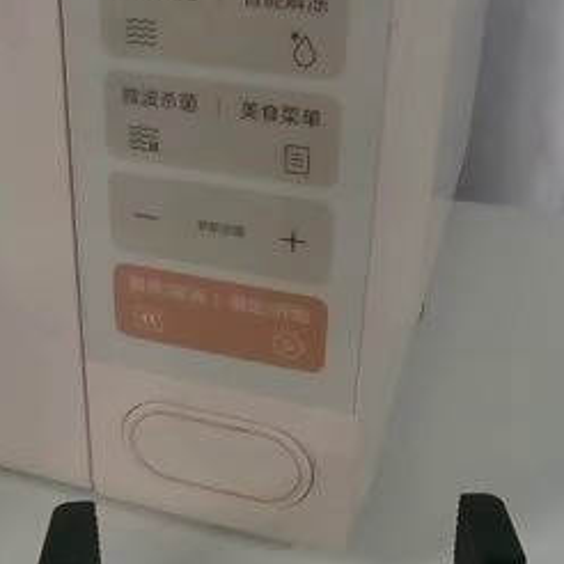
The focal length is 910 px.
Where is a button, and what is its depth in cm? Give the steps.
Location: (202, 450)
Edges: (128, 433), (311, 476)
Apparent size = √((311 - 128)² + (476 - 433)²) = 188 px
Real size ≈ 5.7 cm
Depth = focal length · real size / apparent size = 910 · 5.7 / 188 = 27.6 cm
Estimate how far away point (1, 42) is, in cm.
22.8
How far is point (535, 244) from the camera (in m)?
0.47
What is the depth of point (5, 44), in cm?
22.8
